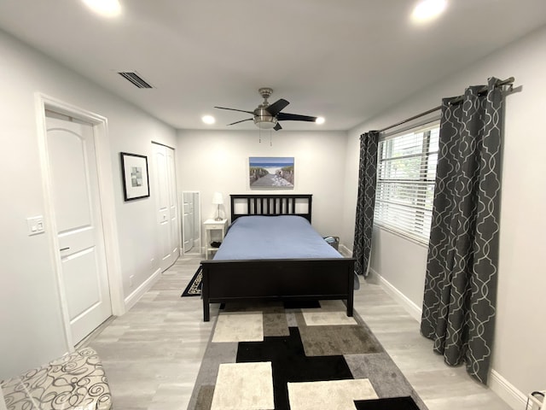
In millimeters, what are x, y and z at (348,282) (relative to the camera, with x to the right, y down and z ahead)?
(845, 864, 2521)

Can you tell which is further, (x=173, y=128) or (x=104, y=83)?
(x=173, y=128)

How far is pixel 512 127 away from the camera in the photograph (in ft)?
5.06

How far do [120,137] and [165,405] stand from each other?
2.61m

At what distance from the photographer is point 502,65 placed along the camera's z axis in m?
1.61

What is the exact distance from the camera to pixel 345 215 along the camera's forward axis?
4582 millimetres

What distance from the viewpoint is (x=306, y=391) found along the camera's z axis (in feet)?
5.36

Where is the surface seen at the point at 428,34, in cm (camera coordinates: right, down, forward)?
(100, -109, 144)

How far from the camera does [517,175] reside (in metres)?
1.52

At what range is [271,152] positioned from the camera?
14.8ft

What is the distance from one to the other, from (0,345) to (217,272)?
59.1 inches

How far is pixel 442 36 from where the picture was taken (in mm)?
1468

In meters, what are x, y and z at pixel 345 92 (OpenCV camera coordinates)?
(0.79, -1.22, 2.46)

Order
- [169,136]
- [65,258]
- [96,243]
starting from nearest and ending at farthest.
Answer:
[65,258], [96,243], [169,136]

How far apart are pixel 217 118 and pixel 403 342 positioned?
364 cm

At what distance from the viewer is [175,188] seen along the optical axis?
4.32 m

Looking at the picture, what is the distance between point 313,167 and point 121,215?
3385 millimetres

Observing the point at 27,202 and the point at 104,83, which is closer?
the point at 27,202

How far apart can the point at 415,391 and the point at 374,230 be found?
2094 millimetres

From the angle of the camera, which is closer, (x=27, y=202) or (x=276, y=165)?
(x=27, y=202)

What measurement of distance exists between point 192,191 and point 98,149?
7.31 feet

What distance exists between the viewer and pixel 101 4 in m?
1.19

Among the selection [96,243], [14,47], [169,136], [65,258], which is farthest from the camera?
[169,136]
